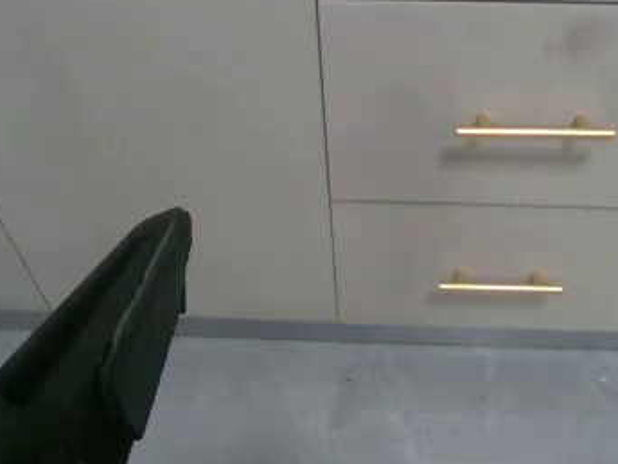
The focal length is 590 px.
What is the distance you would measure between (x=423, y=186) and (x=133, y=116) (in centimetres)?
30.5

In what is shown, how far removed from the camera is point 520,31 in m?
0.501

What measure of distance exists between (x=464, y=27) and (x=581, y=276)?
1.218 ft

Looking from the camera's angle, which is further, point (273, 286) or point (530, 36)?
point (273, 286)

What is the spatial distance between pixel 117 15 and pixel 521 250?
49.4cm

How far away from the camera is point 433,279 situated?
2.426ft

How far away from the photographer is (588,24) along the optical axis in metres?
0.488

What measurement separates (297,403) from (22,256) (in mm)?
396

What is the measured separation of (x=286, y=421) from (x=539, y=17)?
1.834ft

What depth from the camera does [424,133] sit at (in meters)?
0.586

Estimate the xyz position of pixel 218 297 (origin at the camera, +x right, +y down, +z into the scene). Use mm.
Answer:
(-120, 89, 813)

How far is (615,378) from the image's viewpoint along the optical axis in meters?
0.744

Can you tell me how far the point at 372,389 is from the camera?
778mm

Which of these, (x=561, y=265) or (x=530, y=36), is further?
(x=561, y=265)

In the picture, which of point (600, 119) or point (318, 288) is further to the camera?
point (318, 288)

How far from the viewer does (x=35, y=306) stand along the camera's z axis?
0.862 m

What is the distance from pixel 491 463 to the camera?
2.288 ft

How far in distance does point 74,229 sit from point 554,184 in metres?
0.559

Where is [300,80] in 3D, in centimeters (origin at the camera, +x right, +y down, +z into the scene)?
(-0.6, -14.2, 56.1)

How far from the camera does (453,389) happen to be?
2.502ft

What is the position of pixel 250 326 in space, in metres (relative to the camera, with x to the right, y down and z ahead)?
(-0.079, 0.132, 0.837)
